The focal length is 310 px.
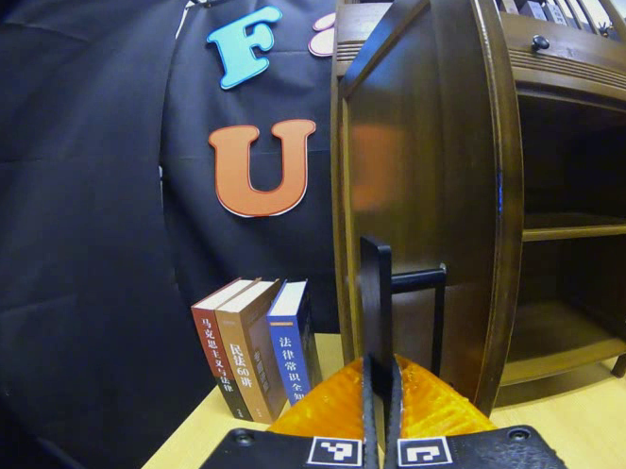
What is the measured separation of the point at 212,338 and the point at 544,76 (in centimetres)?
60.8

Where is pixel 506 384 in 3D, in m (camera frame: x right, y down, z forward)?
(0.296, 0.289, 0.363)

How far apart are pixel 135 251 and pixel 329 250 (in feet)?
1.78

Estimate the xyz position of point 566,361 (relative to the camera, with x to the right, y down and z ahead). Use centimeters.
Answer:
(42.9, 27.2, 34.9)

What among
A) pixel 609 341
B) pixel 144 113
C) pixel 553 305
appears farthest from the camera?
pixel 144 113

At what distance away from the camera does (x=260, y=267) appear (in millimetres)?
854

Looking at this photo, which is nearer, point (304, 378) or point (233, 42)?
point (304, 378)

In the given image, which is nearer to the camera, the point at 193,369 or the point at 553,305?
the point at 553,305

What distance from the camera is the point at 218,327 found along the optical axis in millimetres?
397

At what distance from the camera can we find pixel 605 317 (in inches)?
15.39

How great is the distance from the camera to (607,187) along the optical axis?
37.9 cm

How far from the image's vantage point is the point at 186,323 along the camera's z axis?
857 mm

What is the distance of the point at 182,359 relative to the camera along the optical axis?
82.4 cm

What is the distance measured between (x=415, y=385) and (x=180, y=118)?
3.102 ft

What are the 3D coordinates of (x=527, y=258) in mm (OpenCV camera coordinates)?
(516, 71, 601)

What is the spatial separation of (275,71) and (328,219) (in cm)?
51.4

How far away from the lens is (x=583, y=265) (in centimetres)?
50.2

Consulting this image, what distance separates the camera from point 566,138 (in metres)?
0.48

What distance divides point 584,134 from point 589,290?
1.368 ft

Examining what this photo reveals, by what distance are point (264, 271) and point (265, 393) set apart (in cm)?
46.1

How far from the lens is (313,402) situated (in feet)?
0.31

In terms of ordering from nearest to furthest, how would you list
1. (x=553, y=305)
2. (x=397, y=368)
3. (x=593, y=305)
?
(x=397, y=368) < (x=593, y=305) < (x=553, y=305)

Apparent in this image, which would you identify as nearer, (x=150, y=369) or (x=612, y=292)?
(x=612, y=292)
